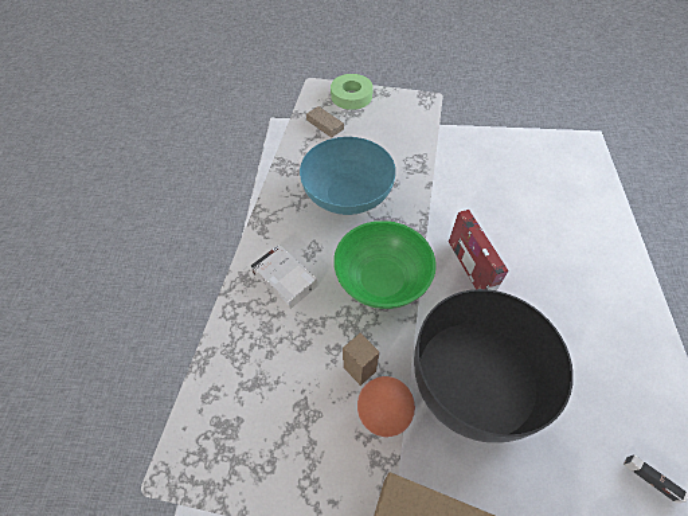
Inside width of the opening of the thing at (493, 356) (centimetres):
14.2
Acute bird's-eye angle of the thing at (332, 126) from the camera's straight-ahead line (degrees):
44
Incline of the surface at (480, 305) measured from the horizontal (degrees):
84
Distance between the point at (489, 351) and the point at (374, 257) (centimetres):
17.7
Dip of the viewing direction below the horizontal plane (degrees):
57
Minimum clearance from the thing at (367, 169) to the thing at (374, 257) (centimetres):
2.2
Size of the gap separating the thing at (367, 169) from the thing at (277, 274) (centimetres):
7.2
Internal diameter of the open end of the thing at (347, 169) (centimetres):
12.5
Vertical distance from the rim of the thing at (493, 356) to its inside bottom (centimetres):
6.3
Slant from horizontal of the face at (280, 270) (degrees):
0
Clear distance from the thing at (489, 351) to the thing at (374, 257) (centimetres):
2.7
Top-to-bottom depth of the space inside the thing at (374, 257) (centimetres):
3.8
